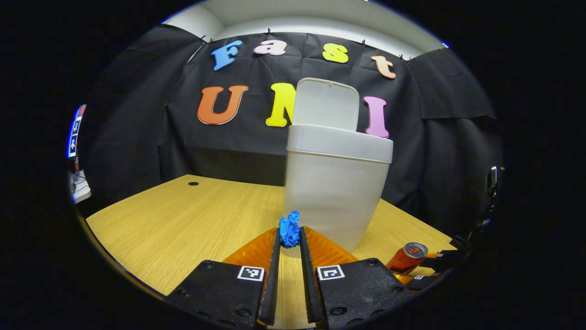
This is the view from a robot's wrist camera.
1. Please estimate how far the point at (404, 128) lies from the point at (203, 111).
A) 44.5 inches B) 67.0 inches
A)
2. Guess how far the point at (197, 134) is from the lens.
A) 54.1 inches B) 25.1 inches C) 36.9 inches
B)
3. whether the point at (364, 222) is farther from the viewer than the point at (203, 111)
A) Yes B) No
B)
